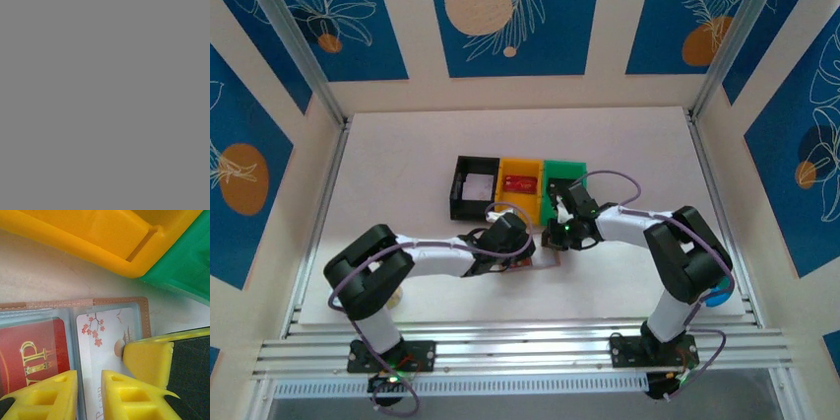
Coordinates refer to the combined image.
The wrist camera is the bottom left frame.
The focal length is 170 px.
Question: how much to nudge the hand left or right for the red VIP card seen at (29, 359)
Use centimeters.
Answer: Left 2.9 centimeters.

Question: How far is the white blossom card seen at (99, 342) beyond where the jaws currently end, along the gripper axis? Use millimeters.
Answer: ~23 millimeters.

